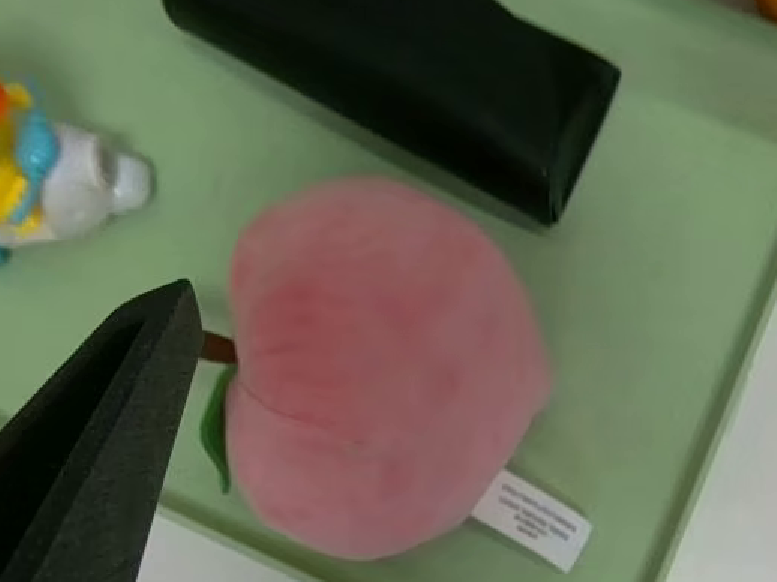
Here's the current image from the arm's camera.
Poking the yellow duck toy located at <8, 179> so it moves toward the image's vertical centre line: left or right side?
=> left
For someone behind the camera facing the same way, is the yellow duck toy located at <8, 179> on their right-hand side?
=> no
